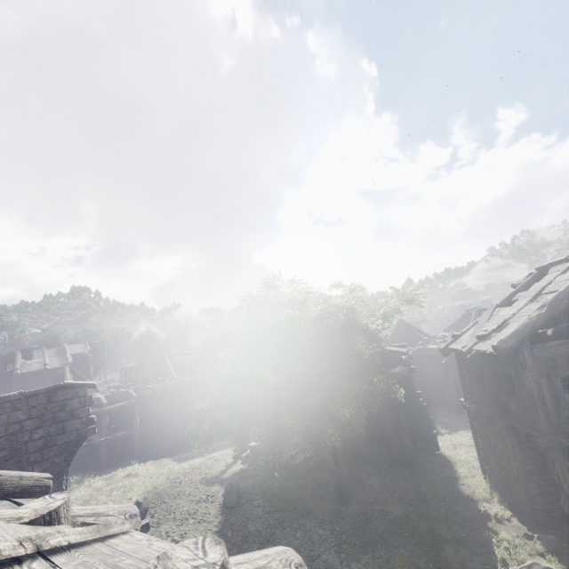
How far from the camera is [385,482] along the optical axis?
15172mm

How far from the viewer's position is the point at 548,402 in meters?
9.62

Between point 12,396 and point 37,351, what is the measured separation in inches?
1315

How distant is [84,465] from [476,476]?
27.9 meters

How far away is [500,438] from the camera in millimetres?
11883

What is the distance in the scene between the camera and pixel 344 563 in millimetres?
9992

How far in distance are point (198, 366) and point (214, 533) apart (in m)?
26.2

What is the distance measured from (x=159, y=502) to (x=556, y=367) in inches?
758

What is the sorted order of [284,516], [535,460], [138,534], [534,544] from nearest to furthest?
[138,534]
[534,544]
[535,460]
[284,516]

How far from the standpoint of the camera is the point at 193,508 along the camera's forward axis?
572 inches

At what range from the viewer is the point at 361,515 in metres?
12.5

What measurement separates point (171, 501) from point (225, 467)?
476cm

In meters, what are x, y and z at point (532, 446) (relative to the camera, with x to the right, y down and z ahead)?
(9.85, 6.43, 11.27)

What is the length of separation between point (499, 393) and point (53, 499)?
565 inches

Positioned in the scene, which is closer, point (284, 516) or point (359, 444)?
point (284, 516)

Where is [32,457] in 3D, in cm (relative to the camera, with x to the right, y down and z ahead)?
(-975, 669, 1101)

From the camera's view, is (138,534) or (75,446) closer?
(138,534)

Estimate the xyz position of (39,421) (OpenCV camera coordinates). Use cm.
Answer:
(-981, 550, 1139)

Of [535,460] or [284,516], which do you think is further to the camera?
[284,516]

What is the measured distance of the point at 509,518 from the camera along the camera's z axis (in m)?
11.1

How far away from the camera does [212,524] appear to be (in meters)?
12.9

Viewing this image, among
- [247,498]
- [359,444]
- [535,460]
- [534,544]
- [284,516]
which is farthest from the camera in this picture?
[359,444]

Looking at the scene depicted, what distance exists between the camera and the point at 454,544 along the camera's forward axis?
404 inches
